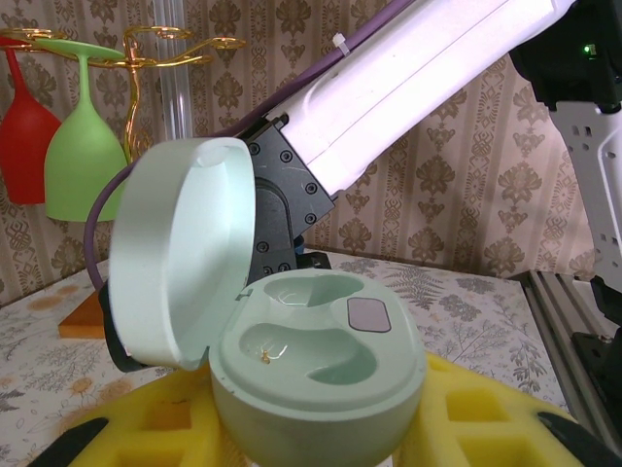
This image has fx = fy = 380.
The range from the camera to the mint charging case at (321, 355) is 0.070 meters.
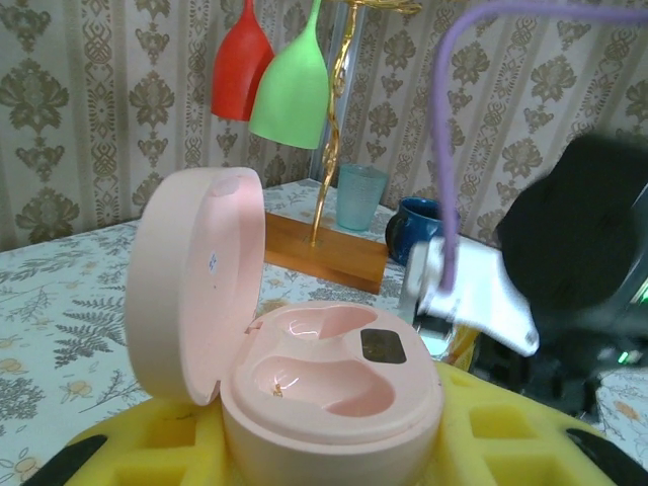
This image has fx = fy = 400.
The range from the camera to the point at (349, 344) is 0.076 meters.
